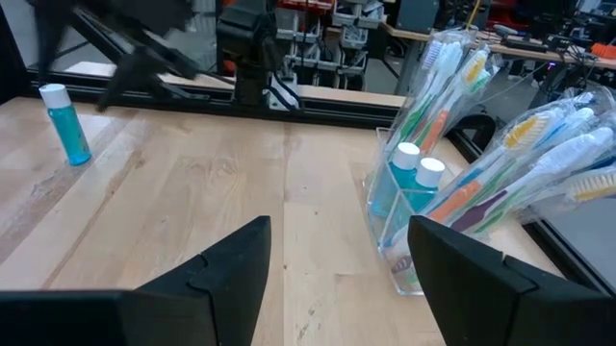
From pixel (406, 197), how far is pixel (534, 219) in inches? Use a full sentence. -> The vector from pixel (406, 197) to pixel (534, 219) has a length of 3.9 inches.
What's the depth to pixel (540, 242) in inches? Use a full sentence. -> From the viewpoint of this photo, pixel (540, 242) is 14.2 inches away.
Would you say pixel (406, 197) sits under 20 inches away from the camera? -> Yes.
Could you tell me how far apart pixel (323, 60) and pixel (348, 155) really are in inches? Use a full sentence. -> The direct distance between pixel (323, 60) and pixel (348, 155) works out to 68.9 inches.
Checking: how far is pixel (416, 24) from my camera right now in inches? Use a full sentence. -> The range from the camera to pixel (416, 24) is 74.6 inches.
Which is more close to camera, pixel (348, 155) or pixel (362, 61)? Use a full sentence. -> Of pixel (348, 155) and pixel (362, 61), the one in front from the camera's view is pixel (348, 155).
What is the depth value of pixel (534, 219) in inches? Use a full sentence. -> The z-distance from the camera to pixel (534, 219) is 8.6 inches.
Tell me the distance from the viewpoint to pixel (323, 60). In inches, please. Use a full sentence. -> From the lens, pixel (323, 60) is about 81.1 inches away.
